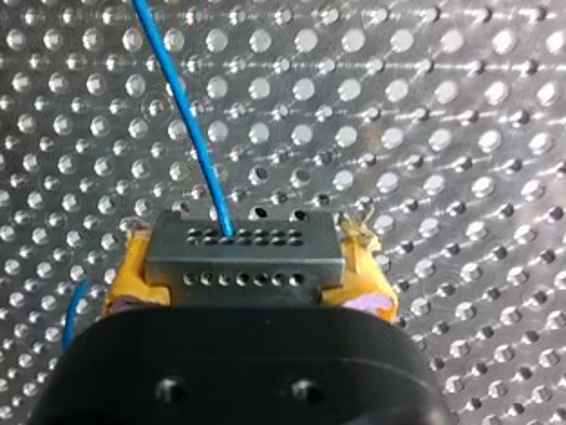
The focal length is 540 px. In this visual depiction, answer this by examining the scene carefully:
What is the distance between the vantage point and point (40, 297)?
0.998 feet

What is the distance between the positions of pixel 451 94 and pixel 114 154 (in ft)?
0.53

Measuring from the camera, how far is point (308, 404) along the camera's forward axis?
0.07 meters

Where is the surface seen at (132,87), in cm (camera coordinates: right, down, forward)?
(-7.2, -6.0, 25.9)

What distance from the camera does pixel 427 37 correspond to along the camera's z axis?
233mm

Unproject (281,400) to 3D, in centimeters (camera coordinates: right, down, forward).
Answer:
(0.0, 2.5, 7.3)

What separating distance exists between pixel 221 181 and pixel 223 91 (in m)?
0.04

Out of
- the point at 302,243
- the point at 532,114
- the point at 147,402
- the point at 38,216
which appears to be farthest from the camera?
the point at 38,216

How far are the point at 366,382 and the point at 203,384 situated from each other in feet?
0.07

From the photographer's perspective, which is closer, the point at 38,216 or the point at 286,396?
the point at 286,396

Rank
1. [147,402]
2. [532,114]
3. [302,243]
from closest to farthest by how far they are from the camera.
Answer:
[147,402]
[302,243]
[532,114]

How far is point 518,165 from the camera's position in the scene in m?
0.24

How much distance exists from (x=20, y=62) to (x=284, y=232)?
0.20 meters

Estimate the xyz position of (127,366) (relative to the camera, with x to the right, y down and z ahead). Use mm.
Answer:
(-22, 22, 77)

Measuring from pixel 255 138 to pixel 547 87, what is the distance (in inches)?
4.86

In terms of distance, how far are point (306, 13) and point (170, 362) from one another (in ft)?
0.63

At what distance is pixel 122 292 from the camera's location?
0.12m

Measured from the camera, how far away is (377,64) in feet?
0.78

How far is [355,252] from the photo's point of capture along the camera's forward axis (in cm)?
13.2

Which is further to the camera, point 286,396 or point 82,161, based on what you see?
point 82,161

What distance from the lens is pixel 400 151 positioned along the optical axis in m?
0.25

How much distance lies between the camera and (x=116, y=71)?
25.7cm

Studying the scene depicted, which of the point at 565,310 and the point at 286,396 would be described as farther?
the point at 565,310
